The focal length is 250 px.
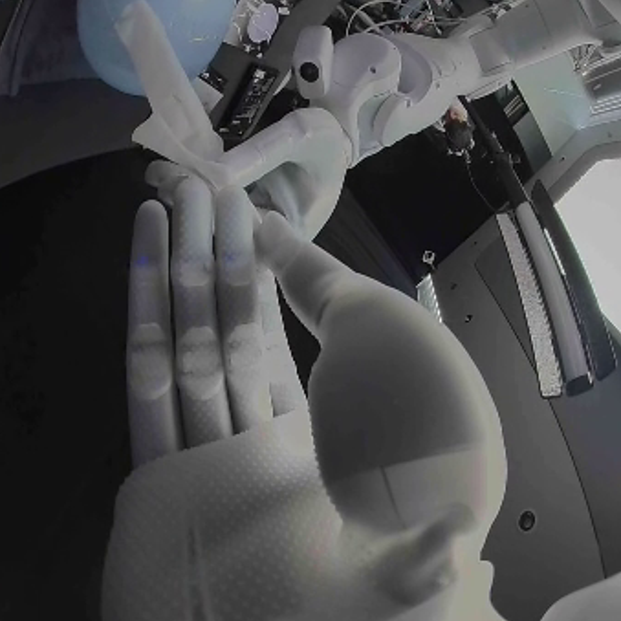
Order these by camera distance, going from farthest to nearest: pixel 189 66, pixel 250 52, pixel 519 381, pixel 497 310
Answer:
pixel 497 310
pixel 519 381
pixel 250 52
pixel 189 66

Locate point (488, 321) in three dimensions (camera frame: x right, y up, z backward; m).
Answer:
(1.398, -0.080, -1.628)

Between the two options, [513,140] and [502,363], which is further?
[513,140]

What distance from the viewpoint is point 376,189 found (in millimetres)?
2495

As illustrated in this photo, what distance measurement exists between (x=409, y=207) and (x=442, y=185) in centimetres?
44.9

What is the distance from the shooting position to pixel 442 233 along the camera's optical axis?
2568 millimetres

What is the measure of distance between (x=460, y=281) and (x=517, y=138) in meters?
1.56

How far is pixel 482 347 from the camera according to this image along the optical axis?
1.55 meters

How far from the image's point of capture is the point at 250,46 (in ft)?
1.37

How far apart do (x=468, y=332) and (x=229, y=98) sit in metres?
2.02

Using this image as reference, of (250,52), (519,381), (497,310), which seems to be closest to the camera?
(250,52)

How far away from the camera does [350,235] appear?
1.92 metres

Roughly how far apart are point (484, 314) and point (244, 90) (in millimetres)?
2039

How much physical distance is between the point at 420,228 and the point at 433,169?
0.56 metres

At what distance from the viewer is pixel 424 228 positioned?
101.37 inches

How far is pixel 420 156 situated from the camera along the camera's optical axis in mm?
2306

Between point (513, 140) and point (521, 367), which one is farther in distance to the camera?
point (513, 140)

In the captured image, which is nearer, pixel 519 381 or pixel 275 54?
pixel 275 54

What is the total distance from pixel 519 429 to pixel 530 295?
1136 millimetres

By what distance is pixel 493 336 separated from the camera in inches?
59.45

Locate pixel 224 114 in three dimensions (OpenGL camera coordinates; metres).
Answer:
(-0.233, 0.417, -0.549)

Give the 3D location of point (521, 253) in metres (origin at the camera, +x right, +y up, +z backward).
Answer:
(0.453, 0.094, -0.404)

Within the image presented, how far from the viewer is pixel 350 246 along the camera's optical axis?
181.2 cm
